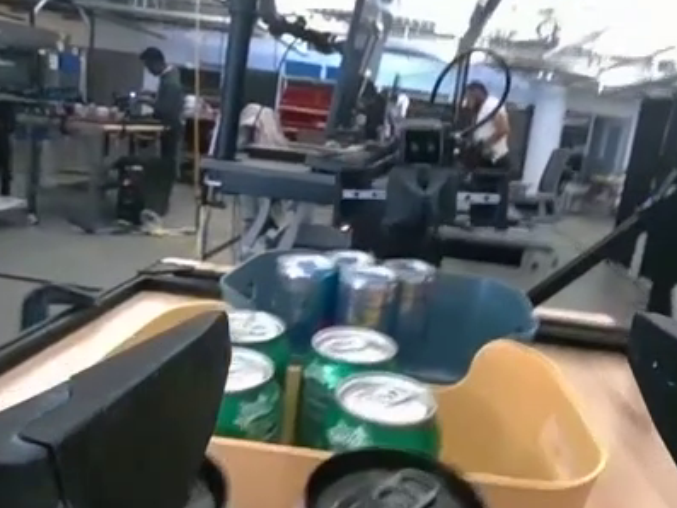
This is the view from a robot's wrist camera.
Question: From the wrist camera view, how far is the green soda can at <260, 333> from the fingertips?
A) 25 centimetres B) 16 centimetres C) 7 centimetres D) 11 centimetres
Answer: A) 25 centimetres

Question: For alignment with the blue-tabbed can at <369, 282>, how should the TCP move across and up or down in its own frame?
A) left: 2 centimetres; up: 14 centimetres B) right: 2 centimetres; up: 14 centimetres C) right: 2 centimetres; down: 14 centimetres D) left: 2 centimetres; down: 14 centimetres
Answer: D) left: 2 centimetres; down: 14 centimetres

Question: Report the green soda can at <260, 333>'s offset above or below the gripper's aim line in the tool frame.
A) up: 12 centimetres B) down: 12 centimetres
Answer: B) down: 12 centimetres

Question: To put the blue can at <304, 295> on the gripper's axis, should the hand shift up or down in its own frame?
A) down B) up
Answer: A) down

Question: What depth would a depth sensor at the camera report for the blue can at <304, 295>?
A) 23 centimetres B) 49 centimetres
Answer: B) 49 centimetres

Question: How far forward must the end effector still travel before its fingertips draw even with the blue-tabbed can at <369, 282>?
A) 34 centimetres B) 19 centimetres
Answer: A) 34 centimetres

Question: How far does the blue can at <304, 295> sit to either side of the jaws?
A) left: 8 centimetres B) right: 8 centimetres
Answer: A) left: 8 centimetres

